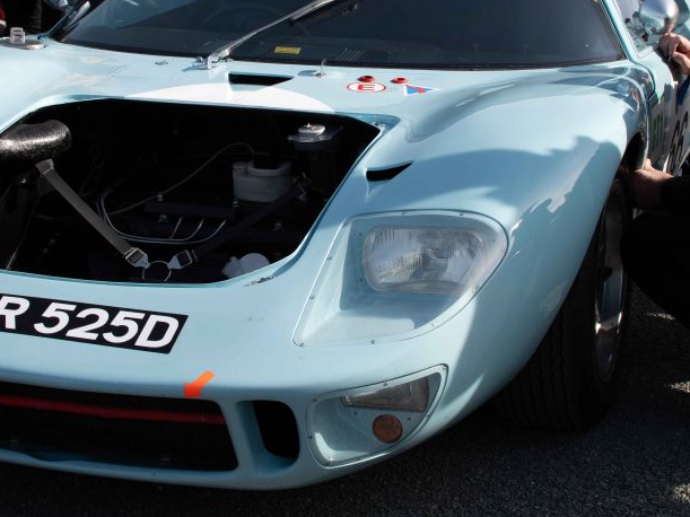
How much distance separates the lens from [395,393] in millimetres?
2194

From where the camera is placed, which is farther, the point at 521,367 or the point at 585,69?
the point at 585,69

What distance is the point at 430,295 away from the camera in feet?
7.47

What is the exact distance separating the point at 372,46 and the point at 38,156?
3.21 ft

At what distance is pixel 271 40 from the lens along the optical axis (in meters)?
3.31

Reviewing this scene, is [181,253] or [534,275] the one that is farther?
[181,253]

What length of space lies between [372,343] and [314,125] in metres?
0.77

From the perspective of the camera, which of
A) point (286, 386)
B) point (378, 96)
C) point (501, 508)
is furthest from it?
point (378, 96)

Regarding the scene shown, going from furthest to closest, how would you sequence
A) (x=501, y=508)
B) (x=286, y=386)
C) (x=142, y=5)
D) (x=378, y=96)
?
(x=142, y=5) > (x=378, y=96) > (x=501, y=508) > (x=286, y=386)

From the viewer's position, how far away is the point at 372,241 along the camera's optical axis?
2.37 m

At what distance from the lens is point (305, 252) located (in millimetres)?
2367

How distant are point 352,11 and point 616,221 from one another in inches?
38.9

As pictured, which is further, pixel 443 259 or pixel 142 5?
pixel 142 5

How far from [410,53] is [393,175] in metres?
0.79

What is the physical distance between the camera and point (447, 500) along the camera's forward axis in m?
2.51

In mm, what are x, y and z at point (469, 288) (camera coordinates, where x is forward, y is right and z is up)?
(2252, 236, -57)

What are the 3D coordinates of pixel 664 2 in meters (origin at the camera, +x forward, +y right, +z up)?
(3.39, 0.92, 0.74)

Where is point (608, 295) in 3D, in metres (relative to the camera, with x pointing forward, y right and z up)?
(2.99, 0.66, -0.09)

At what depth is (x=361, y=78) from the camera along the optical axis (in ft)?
10.0

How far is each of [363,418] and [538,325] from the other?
43 cm

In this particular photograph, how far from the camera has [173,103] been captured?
2858 mm

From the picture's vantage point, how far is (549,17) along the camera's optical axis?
10.9 ft

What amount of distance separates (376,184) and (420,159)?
0.12 m
